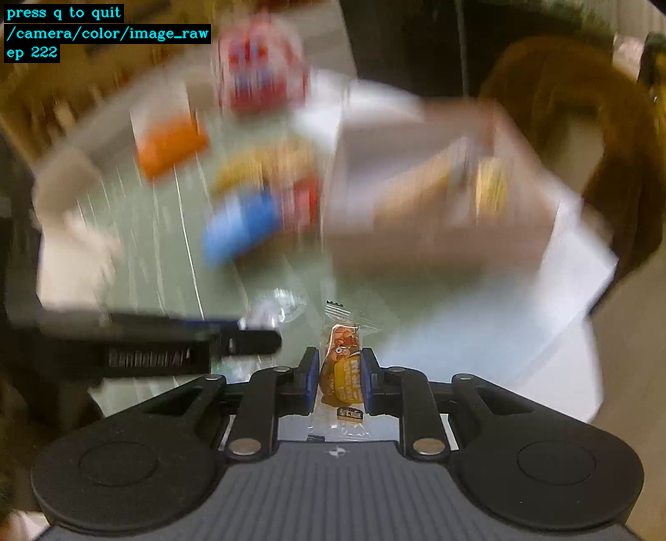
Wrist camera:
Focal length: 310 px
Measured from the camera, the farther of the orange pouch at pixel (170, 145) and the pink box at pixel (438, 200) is the orange pouch.
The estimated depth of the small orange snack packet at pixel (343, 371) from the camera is 126 mm.
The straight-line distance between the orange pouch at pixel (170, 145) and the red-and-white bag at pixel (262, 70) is 231 mm.
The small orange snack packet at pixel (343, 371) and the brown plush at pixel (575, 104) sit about 640 mm from each other.
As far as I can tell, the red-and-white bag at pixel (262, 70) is 510 mm from the camera.
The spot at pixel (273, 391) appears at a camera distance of 79 mm.
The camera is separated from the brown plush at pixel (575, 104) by 393 mm.
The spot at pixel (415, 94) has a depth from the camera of 2206 mm.
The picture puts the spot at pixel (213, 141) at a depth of 586 mm.
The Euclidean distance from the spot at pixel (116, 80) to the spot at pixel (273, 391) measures 1655 mm.
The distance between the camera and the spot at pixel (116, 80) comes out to 1000 mm.
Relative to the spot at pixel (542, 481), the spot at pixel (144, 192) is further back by 506 mm.
